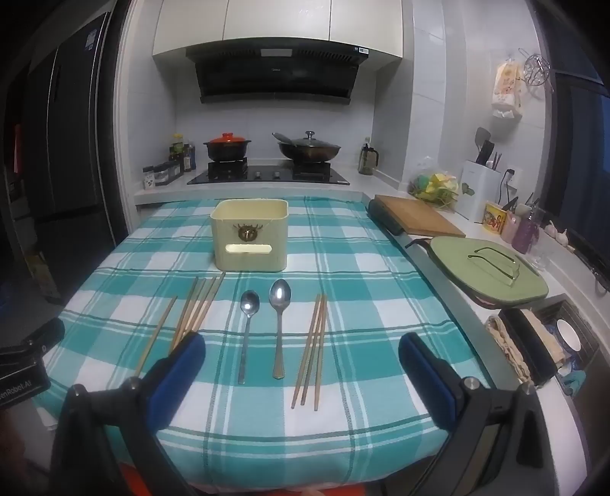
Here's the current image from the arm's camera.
**Pixel (x=252, y=448) is less than 14 cm from camera, true? Answer yes or no.**
No

**Tell me if pixel (x=370, y=184) is beyond 200 cm from the camera. Answer yes or no.**
No

**Quick one: pixel (x=388, y=181) or pixel (x=345, y=303), which is farther out from the camera?**
Pixel (x=388, y=181)

**Give the depth of pixel (x=440, y=130) relative to the camera. Answer in centimetres.**
85 cm

**Give the depth of pixel (x=262, y=130) relative to the camera. Answer in centimetres.**
126 cm

